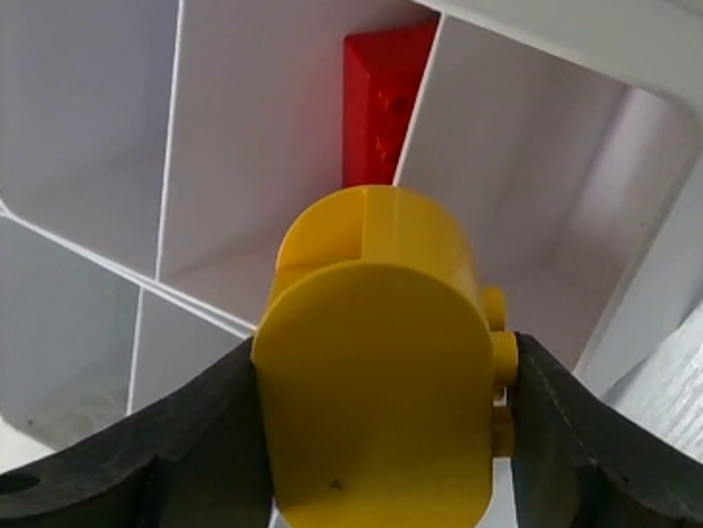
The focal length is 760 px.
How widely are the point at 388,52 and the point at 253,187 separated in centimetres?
5.1

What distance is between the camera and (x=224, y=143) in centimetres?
19.0

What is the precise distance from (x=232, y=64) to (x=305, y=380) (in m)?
0.085

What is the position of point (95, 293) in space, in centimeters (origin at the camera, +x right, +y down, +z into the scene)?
(-8.7, 1.0, 26.9)

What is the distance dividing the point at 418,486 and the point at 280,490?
24 mm

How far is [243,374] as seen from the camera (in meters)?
0.121

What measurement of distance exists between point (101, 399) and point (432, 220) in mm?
196

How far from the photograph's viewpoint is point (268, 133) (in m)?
0.198

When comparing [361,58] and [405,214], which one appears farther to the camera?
[361,58]

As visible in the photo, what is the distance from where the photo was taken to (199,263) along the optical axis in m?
0.211

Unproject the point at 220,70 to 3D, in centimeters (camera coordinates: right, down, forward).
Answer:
(-3.0, -4.4, 17.6)

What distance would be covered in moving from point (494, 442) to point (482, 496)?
0.010 metres

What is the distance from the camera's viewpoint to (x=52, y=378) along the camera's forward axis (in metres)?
0.280

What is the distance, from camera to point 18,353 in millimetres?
262

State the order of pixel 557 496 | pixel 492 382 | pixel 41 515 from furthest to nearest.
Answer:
1. pixel 492 382
2. pixel 557 496
3. pixel 41 515

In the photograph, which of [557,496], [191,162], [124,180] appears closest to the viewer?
[557,496]

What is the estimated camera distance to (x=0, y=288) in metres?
0.240

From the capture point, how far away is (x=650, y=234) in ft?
0.469

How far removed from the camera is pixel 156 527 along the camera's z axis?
79 millimetres

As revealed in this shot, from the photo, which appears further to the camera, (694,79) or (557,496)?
(694,79)

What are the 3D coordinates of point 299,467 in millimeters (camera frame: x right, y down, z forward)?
(-9, 35, 132)

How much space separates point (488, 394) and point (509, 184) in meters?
0.089

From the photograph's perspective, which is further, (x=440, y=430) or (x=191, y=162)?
(x=191, y=162)
